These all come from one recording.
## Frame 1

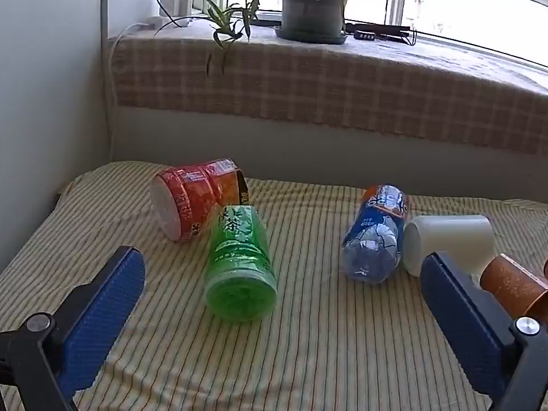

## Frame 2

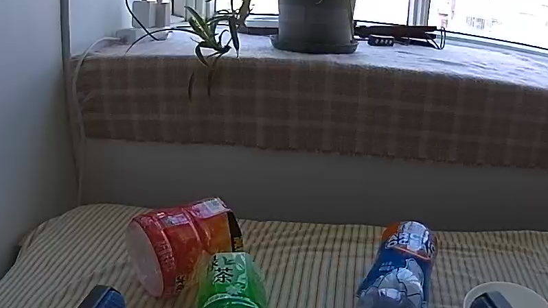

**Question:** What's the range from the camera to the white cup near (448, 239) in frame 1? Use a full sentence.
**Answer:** The scene depth at the white cup near (448, 239) in frame 1 is 32.4 cm.

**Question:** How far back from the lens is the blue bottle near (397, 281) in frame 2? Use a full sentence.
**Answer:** Relative to the camera, the blue bottle near (397, 281) in frame 2 sits at a depth of 33.3 cm.

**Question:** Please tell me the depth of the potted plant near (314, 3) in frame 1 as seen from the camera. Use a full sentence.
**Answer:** Looking through the camera, the potted plant near (314, 3) in frame 1 is about 58.9 cm away.

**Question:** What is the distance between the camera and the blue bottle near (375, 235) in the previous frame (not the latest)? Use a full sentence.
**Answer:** From where the picture was taken, the blue bottle near (375, 235) in the previous frame (not the latest) is about 32.2 cm away.

